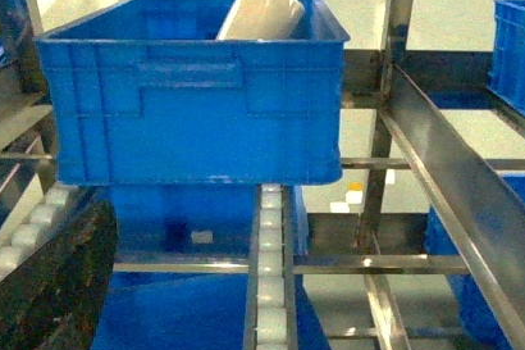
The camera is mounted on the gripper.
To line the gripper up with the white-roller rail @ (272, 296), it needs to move 2.1 centimeters left.
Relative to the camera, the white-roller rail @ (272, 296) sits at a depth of 42.9 centimeters.
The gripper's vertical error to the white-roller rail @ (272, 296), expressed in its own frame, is 28.6 centimeters down.
